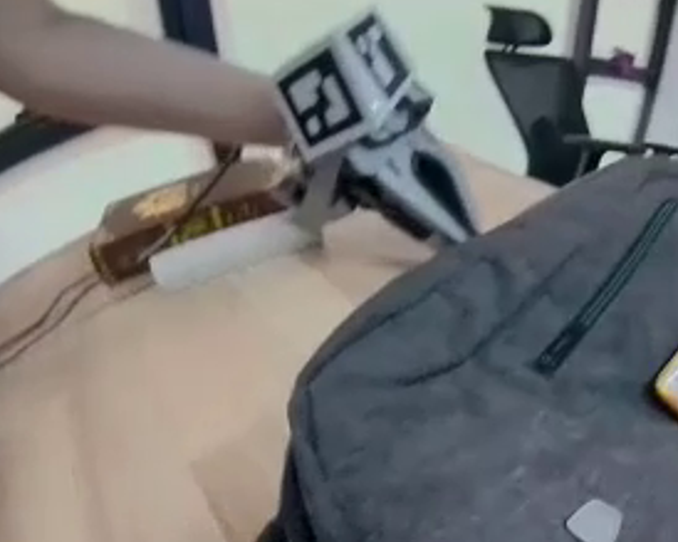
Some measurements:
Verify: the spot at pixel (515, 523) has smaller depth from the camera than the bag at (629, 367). yes
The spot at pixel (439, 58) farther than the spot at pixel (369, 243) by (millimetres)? 991 millimeters
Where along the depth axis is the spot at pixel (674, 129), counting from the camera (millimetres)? 1855 millimeters
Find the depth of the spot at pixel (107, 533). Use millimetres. 163 millimeters
